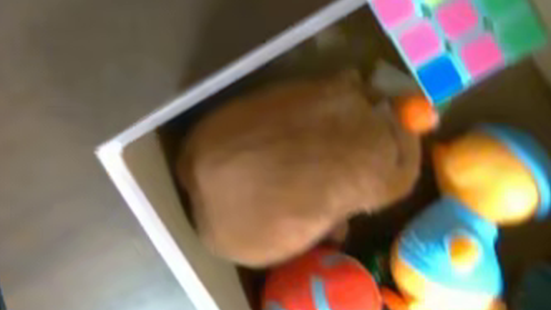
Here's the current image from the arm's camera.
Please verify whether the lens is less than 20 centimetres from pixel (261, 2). nope
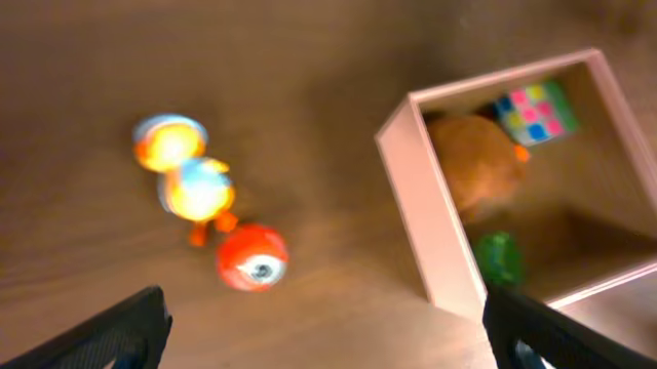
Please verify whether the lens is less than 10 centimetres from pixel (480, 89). nope
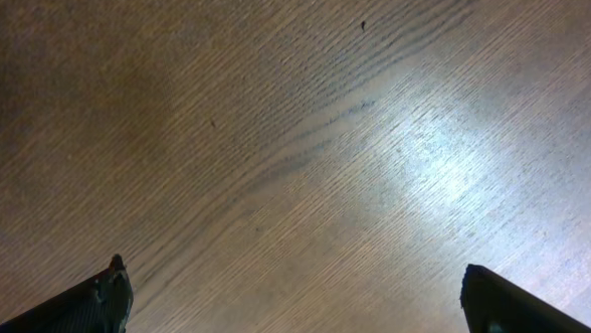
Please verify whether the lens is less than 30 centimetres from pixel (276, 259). yep
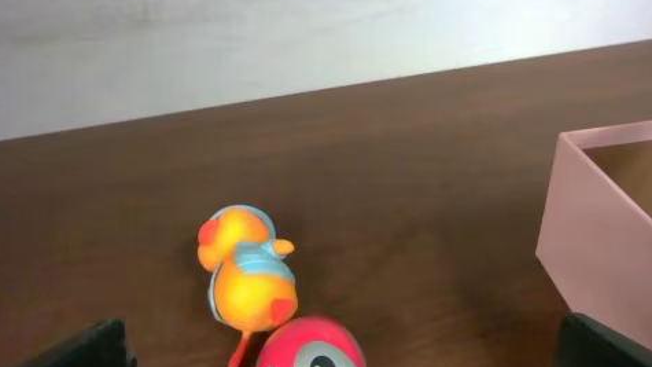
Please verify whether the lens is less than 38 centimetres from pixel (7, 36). nope
